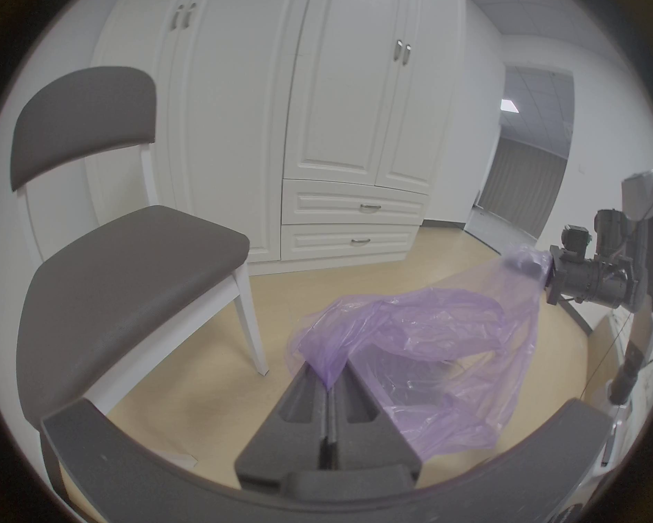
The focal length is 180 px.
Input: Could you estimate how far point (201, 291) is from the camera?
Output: 17.6 centimeters
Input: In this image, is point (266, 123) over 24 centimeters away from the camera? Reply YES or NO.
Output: YES
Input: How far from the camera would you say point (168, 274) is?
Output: 15.3 centimeters
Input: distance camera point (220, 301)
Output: 23.5 centimeters
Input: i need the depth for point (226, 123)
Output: 43.2 centimeters
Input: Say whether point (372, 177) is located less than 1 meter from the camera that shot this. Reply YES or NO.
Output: YES
